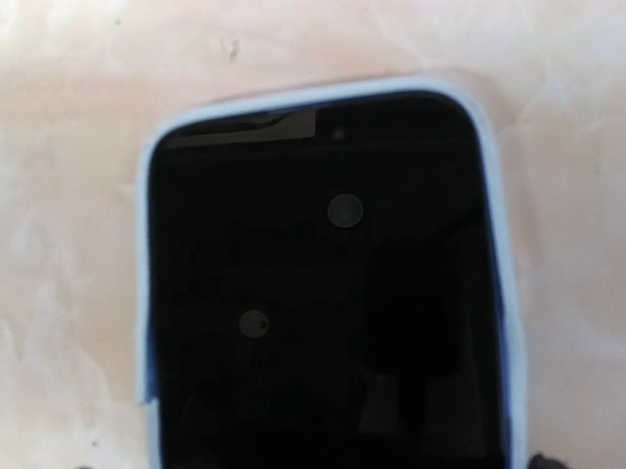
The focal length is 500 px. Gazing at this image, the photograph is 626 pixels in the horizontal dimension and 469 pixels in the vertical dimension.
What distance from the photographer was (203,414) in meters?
0.097

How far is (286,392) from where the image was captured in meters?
0.095

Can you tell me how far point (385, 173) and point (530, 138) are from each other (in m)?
0.036

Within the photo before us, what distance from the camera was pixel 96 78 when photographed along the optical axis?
12.4 centimetres

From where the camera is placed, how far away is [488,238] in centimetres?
9.3

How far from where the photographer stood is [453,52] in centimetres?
10.8

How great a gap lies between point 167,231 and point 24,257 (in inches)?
1.95

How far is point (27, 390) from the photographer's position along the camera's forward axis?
11.7 cm

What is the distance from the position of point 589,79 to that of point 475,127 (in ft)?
0.117

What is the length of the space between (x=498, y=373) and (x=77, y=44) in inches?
5.25

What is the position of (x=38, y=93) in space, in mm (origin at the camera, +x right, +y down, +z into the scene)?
(-76, -40, 127)

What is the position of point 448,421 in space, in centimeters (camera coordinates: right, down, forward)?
(2.7, 3.6, 9.0)

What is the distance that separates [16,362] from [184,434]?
2.22 inches

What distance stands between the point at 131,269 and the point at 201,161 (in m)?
0.033

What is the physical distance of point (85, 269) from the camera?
11.8 cm

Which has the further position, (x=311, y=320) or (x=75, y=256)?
(x=75, y=256)

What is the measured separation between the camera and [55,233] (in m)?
0.121

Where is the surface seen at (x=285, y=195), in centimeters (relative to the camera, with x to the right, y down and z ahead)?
(-0.5, -0.8, 9.9)

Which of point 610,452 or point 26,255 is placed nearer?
point 610,452

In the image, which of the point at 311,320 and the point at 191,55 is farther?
the point at 191,55

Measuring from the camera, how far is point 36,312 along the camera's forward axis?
0.119 m
